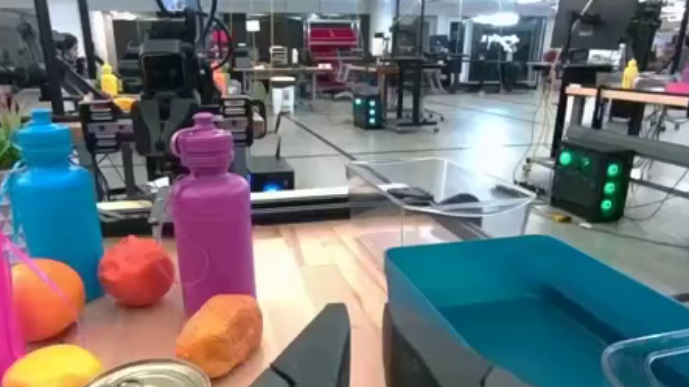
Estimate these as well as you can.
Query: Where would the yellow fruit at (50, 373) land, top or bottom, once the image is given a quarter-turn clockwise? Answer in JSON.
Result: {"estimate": "top"}
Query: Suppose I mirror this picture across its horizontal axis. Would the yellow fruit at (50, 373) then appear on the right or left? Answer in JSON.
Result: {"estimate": "left"}
